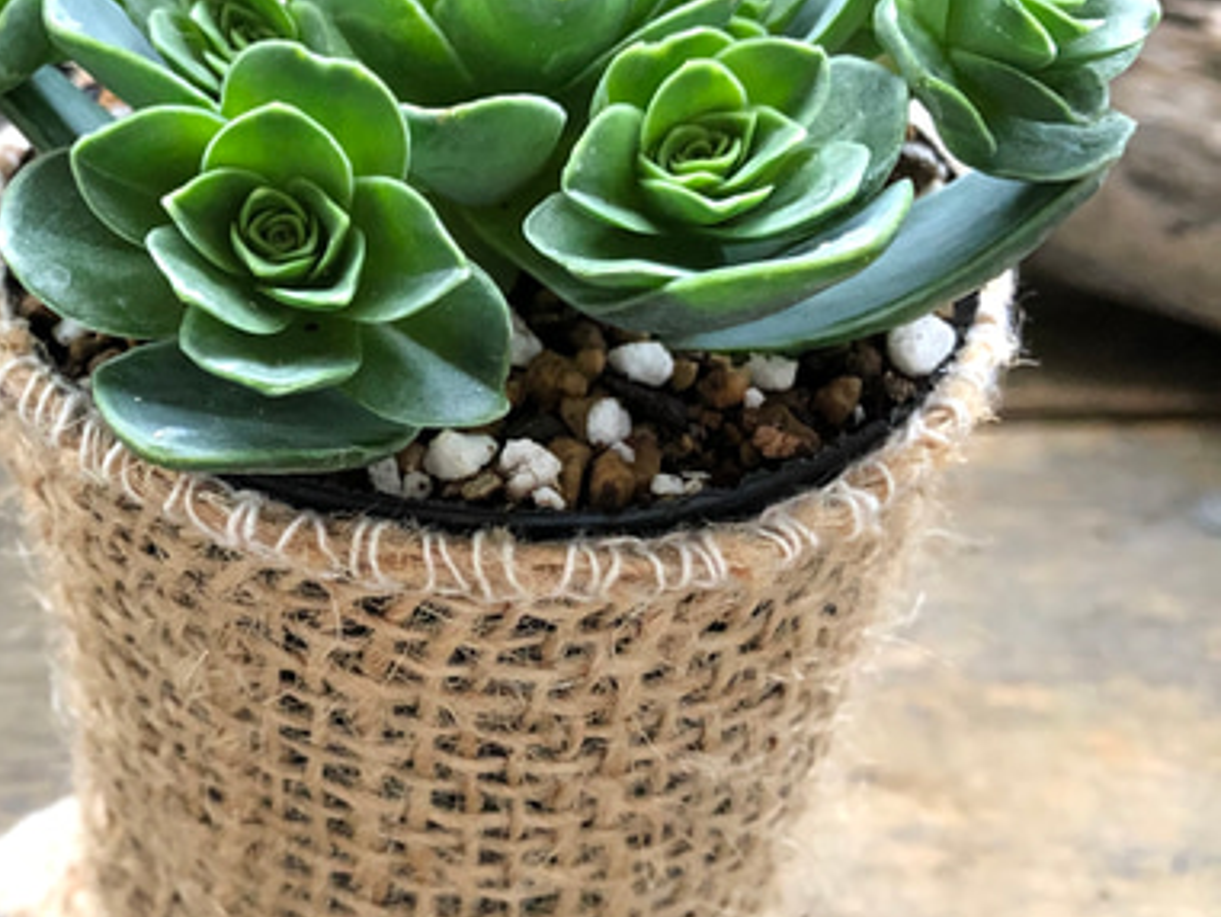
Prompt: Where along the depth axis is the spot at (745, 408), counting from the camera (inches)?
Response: Approx. 9.7 inches

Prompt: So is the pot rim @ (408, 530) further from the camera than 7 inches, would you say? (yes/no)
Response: Yes

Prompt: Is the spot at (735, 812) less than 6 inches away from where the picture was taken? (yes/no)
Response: No

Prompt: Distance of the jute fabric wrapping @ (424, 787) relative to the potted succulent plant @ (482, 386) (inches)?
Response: Approx. 1.8 inches

